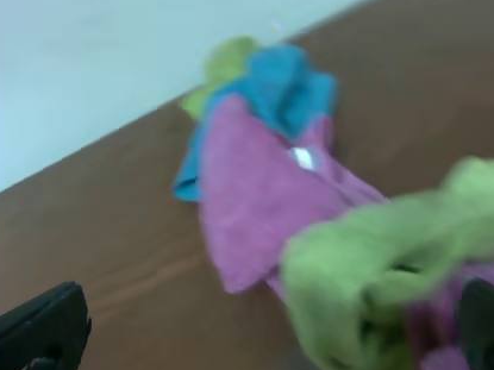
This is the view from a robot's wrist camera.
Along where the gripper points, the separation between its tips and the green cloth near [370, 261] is 7 centimeters.
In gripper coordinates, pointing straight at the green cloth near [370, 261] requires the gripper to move down.
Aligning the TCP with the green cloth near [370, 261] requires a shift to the right.
